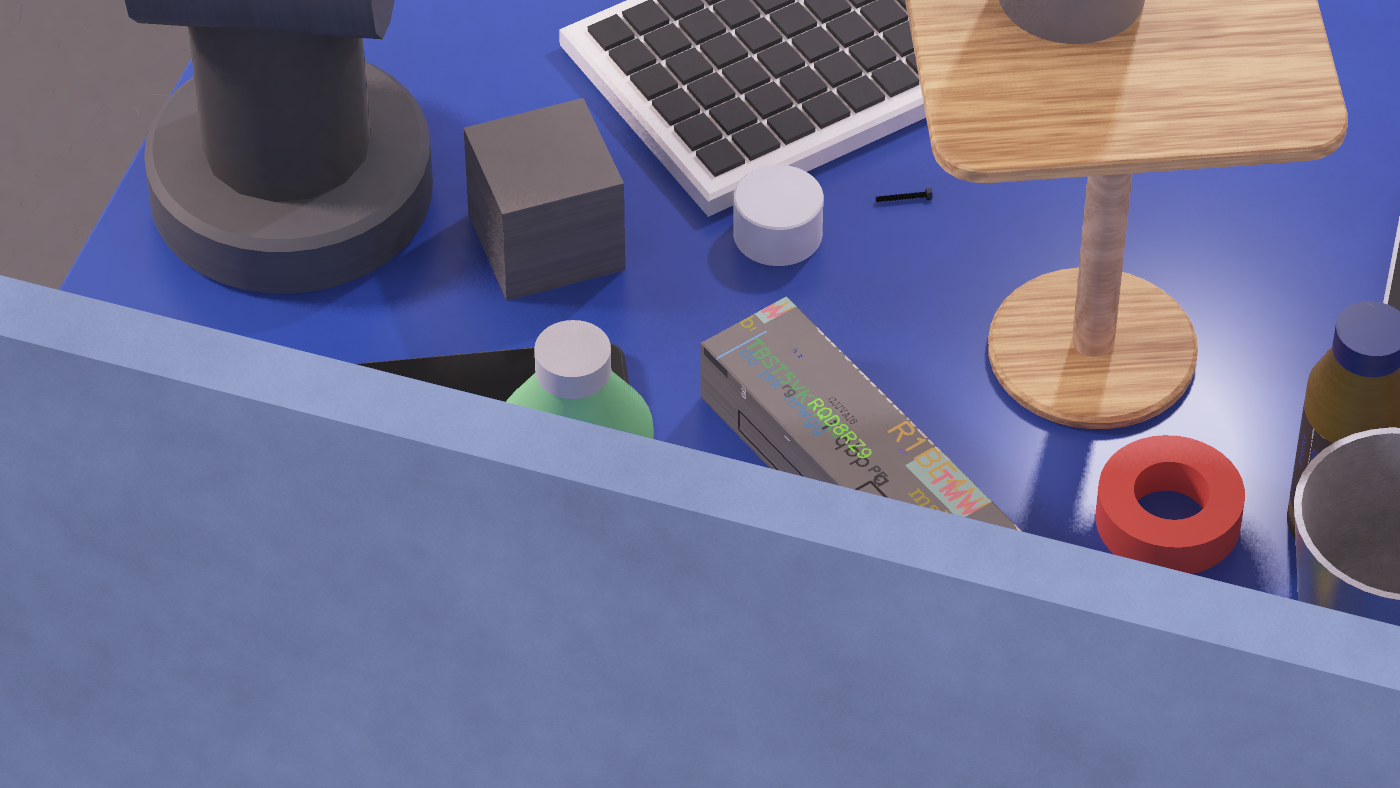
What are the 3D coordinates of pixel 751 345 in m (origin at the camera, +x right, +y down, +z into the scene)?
(0.022, -0.021, 1.927)

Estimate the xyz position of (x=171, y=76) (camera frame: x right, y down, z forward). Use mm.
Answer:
(-399, -240, 3395)

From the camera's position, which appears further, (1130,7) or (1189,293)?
(1189,293)

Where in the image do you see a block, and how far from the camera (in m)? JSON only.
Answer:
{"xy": [545, 198], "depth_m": 1.957}

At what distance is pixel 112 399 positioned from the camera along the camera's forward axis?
1205 mm

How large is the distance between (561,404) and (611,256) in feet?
0.774

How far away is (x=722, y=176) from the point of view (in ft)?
6.640

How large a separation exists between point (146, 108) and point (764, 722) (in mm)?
2219

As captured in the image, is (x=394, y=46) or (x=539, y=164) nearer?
(x=539, y=164)

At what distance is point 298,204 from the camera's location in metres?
1.983

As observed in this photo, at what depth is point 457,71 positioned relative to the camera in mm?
2088

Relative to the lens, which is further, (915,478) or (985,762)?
(915,478)

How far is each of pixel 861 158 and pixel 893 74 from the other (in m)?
0.044

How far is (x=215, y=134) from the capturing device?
6.467 ft

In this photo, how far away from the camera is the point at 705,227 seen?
2.022 meters

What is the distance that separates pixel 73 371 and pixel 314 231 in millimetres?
774

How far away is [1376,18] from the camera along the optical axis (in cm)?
211.1

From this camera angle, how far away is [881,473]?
1.880m

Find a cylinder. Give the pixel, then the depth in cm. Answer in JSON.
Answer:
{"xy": [778, 215], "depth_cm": 199.3}
